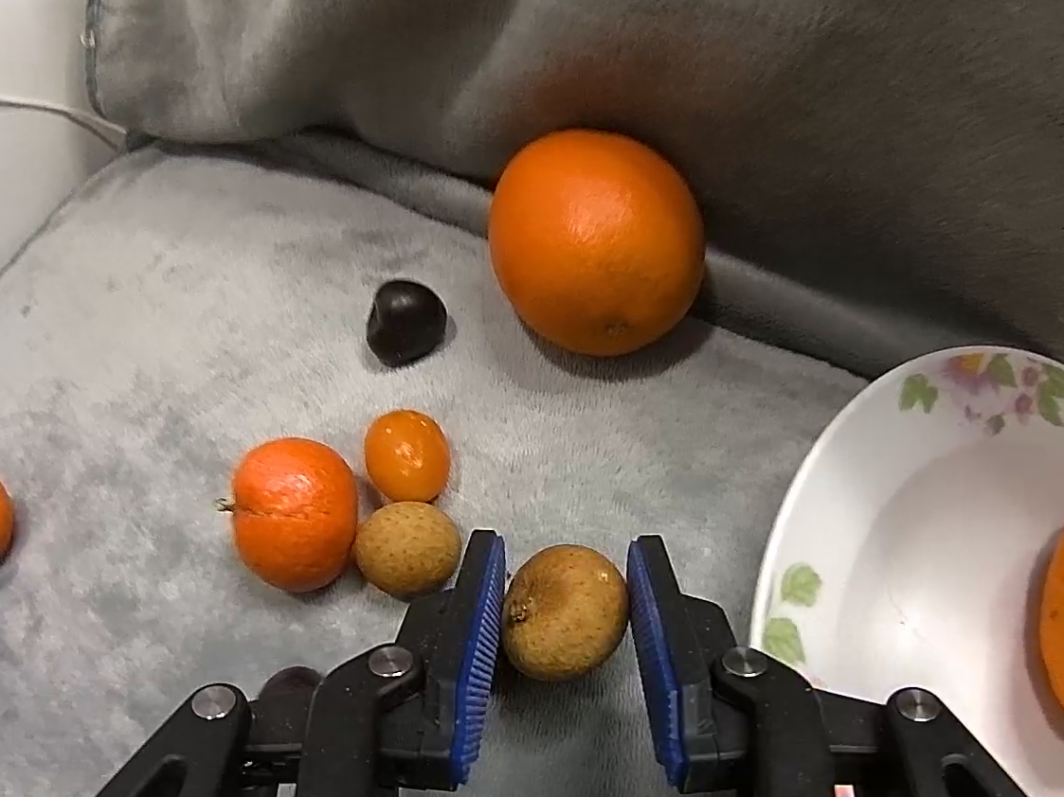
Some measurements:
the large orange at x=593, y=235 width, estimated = 6.3 centimetres
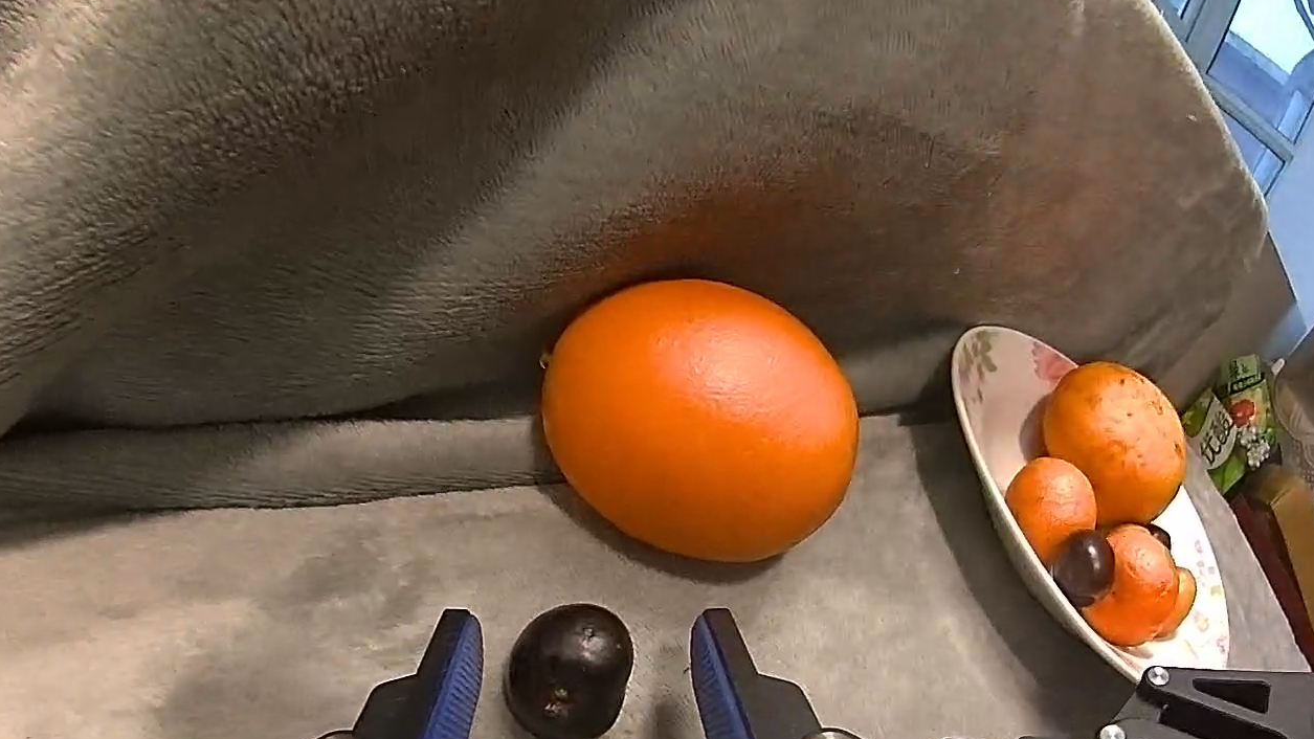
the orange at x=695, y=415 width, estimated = 7.1 centimetres
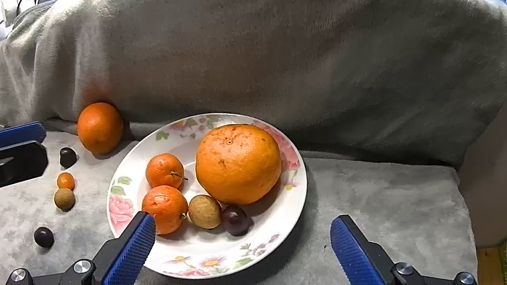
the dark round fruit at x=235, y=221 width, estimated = 2.5 centimetres
